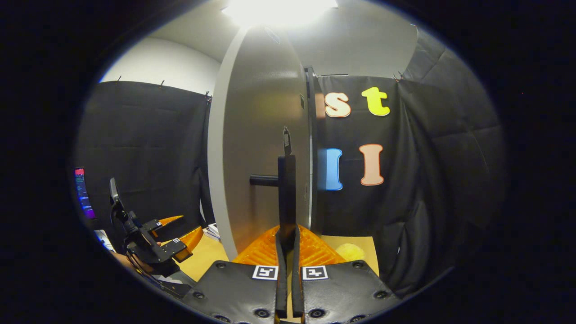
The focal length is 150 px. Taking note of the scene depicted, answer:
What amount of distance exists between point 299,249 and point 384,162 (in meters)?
0.86

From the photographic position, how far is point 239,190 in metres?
0.11

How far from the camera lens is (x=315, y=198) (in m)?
0.44

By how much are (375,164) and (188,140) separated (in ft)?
4.92

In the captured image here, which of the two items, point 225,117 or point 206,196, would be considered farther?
point 206,196

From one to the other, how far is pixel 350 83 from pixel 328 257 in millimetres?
970

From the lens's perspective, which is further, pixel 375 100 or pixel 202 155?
pixel 202 155

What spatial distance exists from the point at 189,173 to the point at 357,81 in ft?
4.90

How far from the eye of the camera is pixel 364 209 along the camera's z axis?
797 millimetres

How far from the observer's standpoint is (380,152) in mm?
730

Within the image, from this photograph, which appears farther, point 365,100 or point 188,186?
point 188,186

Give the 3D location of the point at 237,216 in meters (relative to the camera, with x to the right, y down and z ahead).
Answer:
(-0.040, 0.045, 0.102)

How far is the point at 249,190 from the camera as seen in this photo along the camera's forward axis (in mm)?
120

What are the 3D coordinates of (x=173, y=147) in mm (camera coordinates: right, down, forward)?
(-987, -176, 922)

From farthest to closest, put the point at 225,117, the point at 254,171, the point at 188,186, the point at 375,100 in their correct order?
1. the point at 188,186
2. the point at 375,100
3. the point at 254,171
4. the point at 225,117

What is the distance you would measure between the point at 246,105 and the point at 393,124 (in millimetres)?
918

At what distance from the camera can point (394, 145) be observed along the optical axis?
69.8cm

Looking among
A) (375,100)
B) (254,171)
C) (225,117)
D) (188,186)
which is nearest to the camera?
(225,117)

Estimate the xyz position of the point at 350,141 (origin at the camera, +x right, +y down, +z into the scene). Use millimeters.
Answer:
(359, -154, 765)

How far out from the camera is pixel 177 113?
3.035 feet

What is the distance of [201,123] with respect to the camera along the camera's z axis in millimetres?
1081

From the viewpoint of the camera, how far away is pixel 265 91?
0.14 m

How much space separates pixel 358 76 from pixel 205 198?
1.54 m
